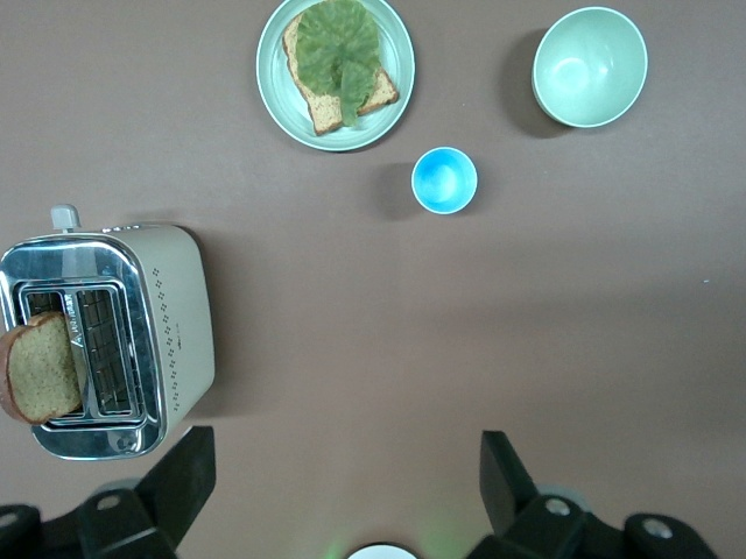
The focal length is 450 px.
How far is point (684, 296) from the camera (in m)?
0.642
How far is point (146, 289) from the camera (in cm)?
47.0
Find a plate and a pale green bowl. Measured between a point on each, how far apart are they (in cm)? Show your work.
Plate: at (271, 93), depth: about 57.3 cm
Pale green bowl: at (588, 66), depth: about 57.5 cm
Gap in the image plane: about 40.7 cm
Depth gap = 57.5 - 57.3 = 0.2 cm
Distance = sqrt(gap in the image plane^2 + depth gap^2) = sqrt(40.7^2 + 0.2^2) = 40.7 cm
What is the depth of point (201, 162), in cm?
60.9
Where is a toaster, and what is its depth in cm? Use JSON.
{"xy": [176, 325], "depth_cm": 52.5}
